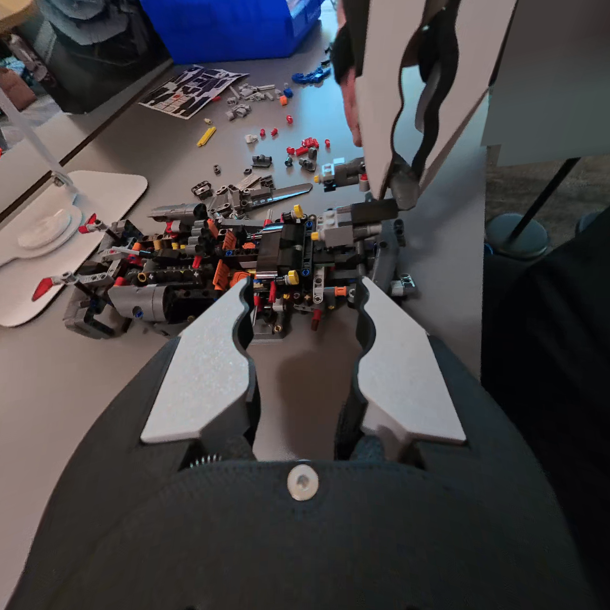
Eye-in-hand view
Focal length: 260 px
<question>Which is closer to the camera if you compare the point at (88, 71) and the point at (335, 254)? Tell me briefly.</question>
<answer>The point at (335, 254).</answer>
<question>What is the distance between the point at (335, 254) and the point at (450, 347), measured point to point? Tell me briefly.</question>
<answer>Straight line: 107 mm.</answer>
<question>How far away does the point at (100, 170) sit from the point where this was shot? Tell me briefly.</question>
<answer>I'd say 374 mm.</answer>
<question>Say the depth of the point at (450, 347). Tell me briefly.</question>
<answer>I'd estimate 179 mm.</answer>
